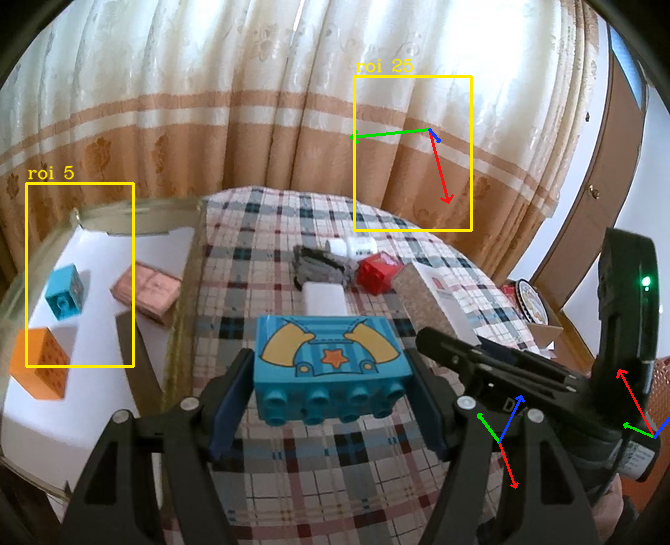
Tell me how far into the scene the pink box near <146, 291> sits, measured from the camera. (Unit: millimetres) Roughly 170 mm
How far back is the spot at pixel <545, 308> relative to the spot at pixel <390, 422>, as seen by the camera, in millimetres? Roughly 690 mm
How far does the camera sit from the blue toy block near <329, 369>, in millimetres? Roughly 92 mm
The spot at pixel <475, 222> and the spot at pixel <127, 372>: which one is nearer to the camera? The spot at pixel <127, 372>
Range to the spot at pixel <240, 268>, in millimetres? Roughly 264 mm
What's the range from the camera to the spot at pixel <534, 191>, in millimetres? Roughly 528 mm
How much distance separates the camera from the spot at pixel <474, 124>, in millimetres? Roughly 448 mm
